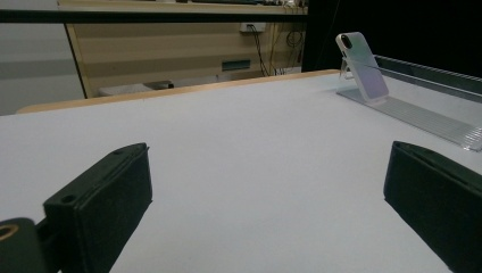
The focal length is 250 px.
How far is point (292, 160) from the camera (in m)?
0.293
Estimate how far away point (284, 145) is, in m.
0.325
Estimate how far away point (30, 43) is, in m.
1.083
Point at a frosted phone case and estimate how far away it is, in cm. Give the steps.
Pixel: (358, 56)
Edges: (347, 33), (379, 100)
Span in the image = sqrt((379 - 347)**2 + (100 - 33)**2) = 74 px
Physical span ~ 14.7 cm
Depth = focal length * physical span / span in the image = 250 * 14.7 / 74 = 49.7 cm
